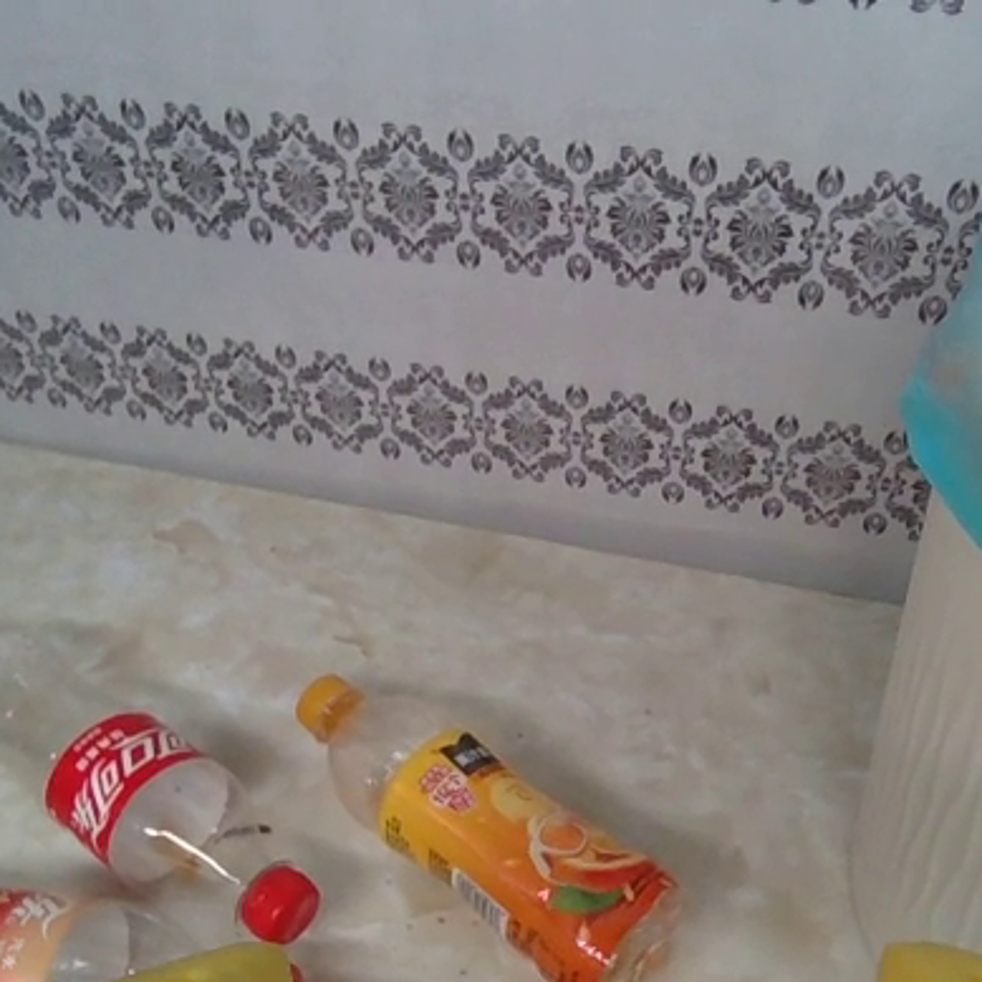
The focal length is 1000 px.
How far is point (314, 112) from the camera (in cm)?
49.0
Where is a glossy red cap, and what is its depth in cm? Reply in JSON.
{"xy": [281, 902], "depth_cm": 40.0}
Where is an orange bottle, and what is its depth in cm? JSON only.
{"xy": [584, 902], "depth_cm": 38.3}
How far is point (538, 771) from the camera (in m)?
0.50
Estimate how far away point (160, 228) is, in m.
0.56
